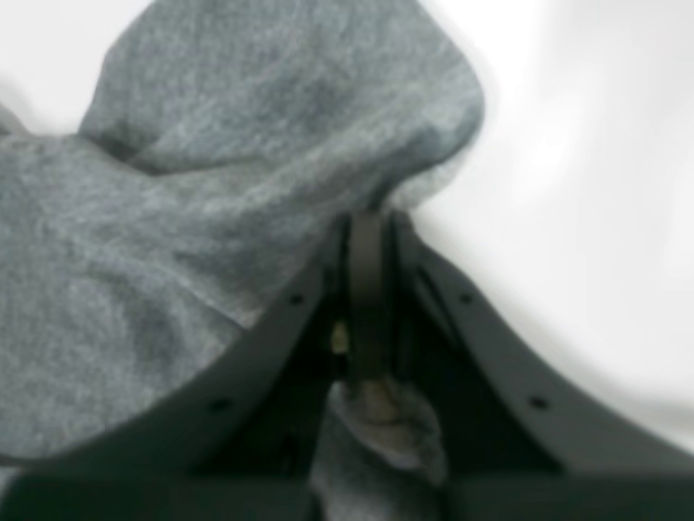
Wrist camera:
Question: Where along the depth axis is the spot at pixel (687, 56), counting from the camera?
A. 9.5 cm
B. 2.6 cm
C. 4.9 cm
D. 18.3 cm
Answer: A

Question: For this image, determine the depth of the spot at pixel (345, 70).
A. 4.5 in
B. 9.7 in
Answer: A

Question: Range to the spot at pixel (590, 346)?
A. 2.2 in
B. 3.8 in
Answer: B

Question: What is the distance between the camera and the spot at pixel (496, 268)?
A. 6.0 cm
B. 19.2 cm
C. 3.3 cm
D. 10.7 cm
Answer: D

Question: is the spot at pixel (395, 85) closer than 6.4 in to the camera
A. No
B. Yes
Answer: B

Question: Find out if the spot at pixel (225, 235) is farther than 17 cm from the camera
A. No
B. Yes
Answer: A

